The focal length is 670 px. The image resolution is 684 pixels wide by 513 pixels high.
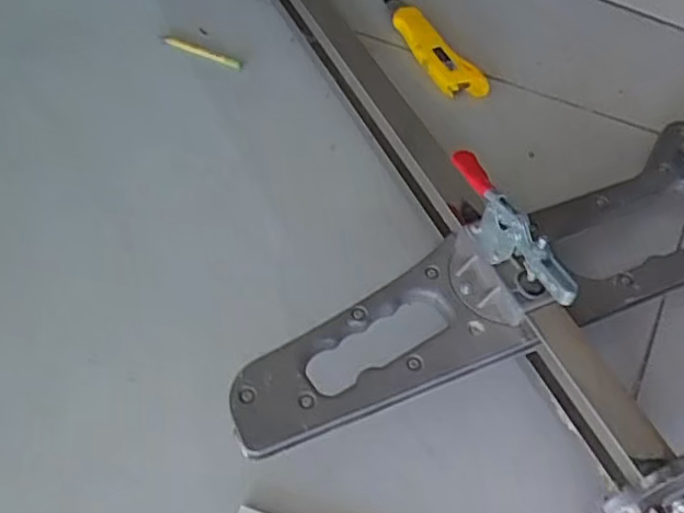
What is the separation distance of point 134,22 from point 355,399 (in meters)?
0.439

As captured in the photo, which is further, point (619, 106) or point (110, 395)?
point (619, 106)

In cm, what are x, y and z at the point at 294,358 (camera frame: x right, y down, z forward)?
(-3.1, 6.7, 43.9)

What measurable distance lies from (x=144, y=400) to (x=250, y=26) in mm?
373

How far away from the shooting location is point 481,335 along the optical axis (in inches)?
18.32

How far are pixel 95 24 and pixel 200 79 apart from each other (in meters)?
0.113

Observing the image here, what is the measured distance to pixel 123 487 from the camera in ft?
1.537

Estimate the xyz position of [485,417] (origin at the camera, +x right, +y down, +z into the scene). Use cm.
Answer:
(10.2, 11.4, 48.0)

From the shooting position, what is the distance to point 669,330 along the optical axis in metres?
0.541

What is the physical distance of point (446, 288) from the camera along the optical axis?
482 millimetres

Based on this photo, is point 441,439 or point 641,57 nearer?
point 441,439

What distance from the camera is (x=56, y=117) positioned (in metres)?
0.605

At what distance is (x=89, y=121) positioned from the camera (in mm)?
615

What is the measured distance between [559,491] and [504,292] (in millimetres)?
142

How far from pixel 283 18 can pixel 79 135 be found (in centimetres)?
22.2

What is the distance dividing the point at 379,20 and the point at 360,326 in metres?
0.344

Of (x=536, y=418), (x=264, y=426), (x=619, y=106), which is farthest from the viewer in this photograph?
(x=619, y=106)

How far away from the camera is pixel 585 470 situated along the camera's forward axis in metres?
0.464

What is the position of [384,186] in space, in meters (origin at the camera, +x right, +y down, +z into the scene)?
(0.037, -0.062, 0.597)

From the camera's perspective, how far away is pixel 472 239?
0.484 metres

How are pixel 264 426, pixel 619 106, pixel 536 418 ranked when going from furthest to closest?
pixel 619 106
pixel 536 418
pixel 264 426

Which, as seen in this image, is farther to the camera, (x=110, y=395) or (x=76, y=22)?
(x=76, y=22)

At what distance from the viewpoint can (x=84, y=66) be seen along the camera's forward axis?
625 mm
